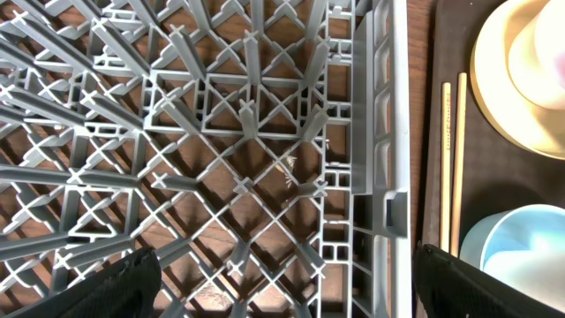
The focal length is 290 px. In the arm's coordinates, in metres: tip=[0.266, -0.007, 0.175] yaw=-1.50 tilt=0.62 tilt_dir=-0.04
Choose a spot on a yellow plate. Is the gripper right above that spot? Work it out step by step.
Yellow plate: at (531, 124)
Where the gripper would land: (267, 226)
Error right in the picture ≈ 0.279 m
Error up in the picture ≈ 0.107 m
Picture right, in the arm's axes = (cos(yaw), sin(yaw)) = (cos(-1.50), sin(-1.50)) = (0.071, -0.997)
Picture up, in the arm's axes = (-sin(yaw), cos(yaw)) = (0.997, 0.071)
Move = error right × picture right + error up × picture up = 0.279 × (0.071, -0.997) + 0.107 × (0.997, 0.071) = (0.126, -0.271) m
Goal = tip + move = (0.266, -0.007) + (0.126, -0.271) = (0.392, -0.278) m
Distance to move = √(0.126² + (-0.271)²) = 0.299 m
Lined up (within 0.02 m)? 0.299 ≥ 0.02, so no
